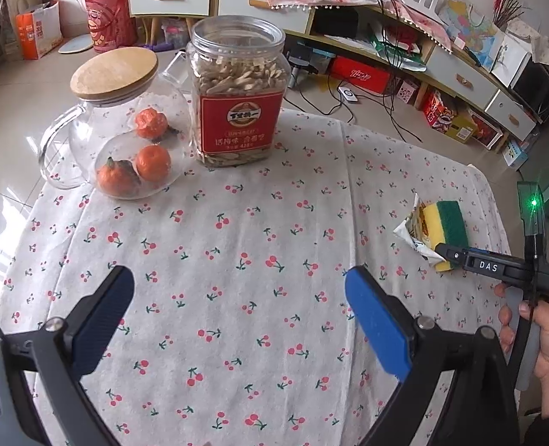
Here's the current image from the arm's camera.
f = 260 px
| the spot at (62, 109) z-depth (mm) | 684 |
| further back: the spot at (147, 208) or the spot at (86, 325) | spot at (147, 208) |
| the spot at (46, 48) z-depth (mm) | 803 |
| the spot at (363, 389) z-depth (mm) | 205 |
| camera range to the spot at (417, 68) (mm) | 835 |
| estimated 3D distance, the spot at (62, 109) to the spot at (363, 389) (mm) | 1171 |
